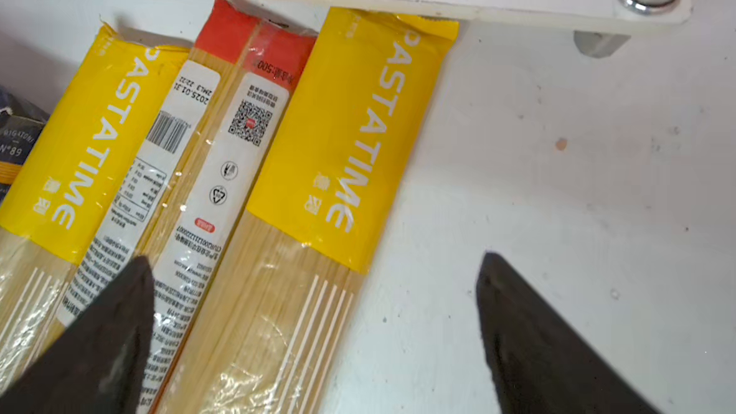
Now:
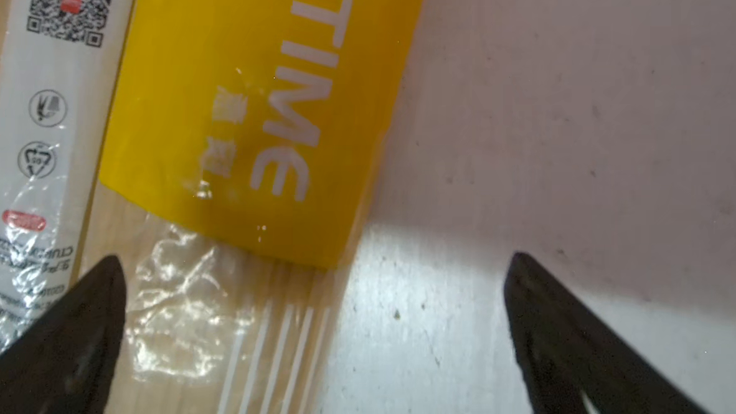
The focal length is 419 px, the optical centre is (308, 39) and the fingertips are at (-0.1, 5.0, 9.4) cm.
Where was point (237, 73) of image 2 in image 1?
[327, 167]
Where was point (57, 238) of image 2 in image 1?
[218, 238]
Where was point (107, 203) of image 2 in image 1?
[247, 222]
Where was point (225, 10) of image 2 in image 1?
[325, 139]
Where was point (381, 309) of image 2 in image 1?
[377, 313]
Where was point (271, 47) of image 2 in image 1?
[344, 158]
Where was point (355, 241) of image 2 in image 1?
[370, 264]
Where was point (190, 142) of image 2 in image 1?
[300, 195]
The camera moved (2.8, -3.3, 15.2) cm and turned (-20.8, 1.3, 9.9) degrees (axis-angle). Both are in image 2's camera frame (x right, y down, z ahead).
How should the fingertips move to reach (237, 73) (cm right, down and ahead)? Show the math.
In image 1: (327, 167)
Lens distortion: small
Corrected for the turn = (327, 167) rotated by (20.8, -1.3, -9.9) degrees = (325, 8)
Parallax in x = 325 - 237 = 88 px
Pixels from centre = 325 - 308 = 17 px
Depth = (focal length × move right - pixels from centre × move ahead) / parallax = (419 × 2.8 - 17 × 15.2) / 88 = (1173.2 - 258.4) / 88 = 914.8 / 88 = 10.4 cm
Right of the camera = (x - centre x) × depth / focal length = (237 - 308) × 10.4 / 419 = -1.8 cm
Down from the camera = (y - centre y) × depth / focal length = (73 - 39) × 10.4 / 419 = 0.8 cm
From the fingertips = (right, down, depth) - fingertips = (-1.8, 0.8, 10.4) - (-0.1, 5.0, 9.4) = (-1.7, -4.2, 1.0) cm
If I closed now, would that point be between the fingertips? no
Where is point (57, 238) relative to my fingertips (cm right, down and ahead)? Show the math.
In image 1: (218, 238)
Lens distortion: small
Corrected for the turn = (218, 238) rotated by (20.8, -1.3, -9.9) degrees = (237, 86)
Parallax in x = 237 - 57 = 180 px
Pixels from centre = 237 - 308 = -71 px
Depth = (focal length × move right - pixels from centre × move ahead) / parallax = (419 × 2.8 - (-71) × 15.2) / 180 = (1173.2 - (-1079.2)) / 180 = 2252.4 / 180 = 12.5 cm
Right of the camera ≈ -7.5 cm
Down from the camera ≈ 5.6 cm
From the fingertips = (right, down, depth) - fingertips = (-7.5, 5.6, 12.5) - (-0.1, 5.0, 9.4) = (-7.4, 0.6, 3.1) cm
If I closed now, would that point be between the fingertips? no
